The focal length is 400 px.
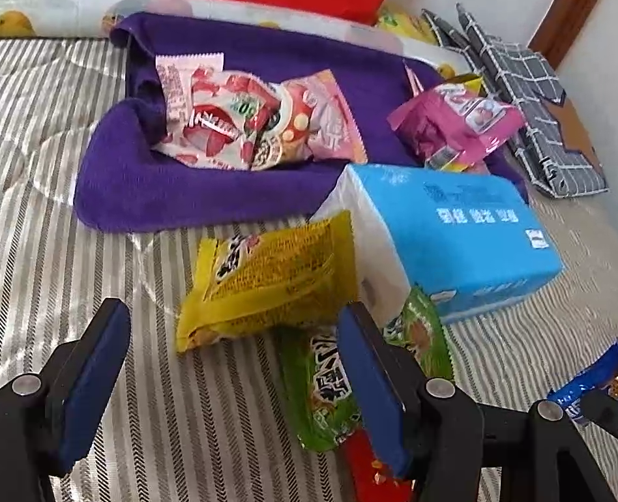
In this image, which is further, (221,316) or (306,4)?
(306,4)

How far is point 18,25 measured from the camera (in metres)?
0.24

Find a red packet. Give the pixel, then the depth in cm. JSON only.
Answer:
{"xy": [376, 488], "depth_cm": 15.8}

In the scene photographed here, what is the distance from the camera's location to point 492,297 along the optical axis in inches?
8.94

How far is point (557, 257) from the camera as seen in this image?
9.73 inches

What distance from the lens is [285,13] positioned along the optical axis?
350 millimetres

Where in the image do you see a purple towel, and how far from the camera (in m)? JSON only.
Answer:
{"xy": [161, 185], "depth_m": 0.189}

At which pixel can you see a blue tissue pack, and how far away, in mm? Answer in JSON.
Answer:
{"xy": [454, 234], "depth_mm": 206}

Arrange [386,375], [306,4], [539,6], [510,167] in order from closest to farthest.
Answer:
[386,375], [510,167], [306,4], [539,6]

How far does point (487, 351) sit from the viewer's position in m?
0.25

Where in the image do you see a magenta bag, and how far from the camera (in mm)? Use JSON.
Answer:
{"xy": [454, 123], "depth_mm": 273}

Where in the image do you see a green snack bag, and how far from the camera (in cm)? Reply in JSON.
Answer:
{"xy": [317, 387], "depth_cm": 16.8}

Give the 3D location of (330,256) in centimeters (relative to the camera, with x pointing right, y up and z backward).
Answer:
(0.9, -0.2, -17.0)

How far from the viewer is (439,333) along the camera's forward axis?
16.8cm

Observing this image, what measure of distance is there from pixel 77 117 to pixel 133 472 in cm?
23.1

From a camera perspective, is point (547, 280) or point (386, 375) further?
point (547, 280)

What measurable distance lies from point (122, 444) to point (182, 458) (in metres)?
0.03

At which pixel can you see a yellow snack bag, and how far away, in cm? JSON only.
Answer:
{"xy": [268, 273], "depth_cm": 16.8}

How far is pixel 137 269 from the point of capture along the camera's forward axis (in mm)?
194

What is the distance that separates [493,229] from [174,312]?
186 mm

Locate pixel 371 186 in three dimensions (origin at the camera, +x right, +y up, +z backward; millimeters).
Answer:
(33, 33, -208)

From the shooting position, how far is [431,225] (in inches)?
7.99
